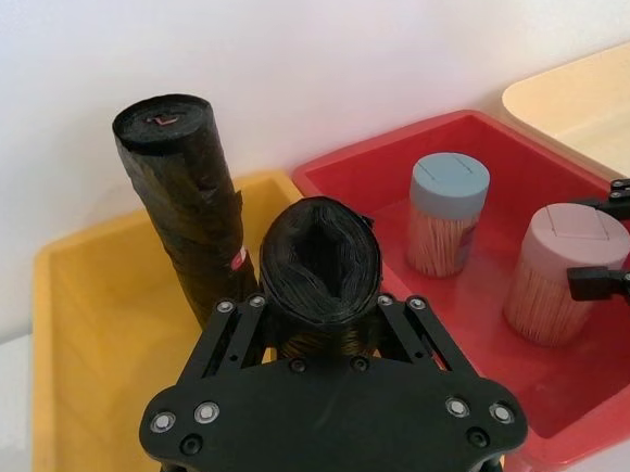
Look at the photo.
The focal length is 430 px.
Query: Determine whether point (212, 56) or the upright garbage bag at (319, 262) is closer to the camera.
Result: the upright garbage bag at (319, 262)
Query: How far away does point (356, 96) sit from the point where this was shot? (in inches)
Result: 13.0 in
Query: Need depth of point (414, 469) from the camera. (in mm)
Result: 87 mm
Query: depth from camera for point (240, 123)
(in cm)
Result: 29.0 cm
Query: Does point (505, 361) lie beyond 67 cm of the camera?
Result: no
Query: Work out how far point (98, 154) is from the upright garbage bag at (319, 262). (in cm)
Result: 18.2 cm
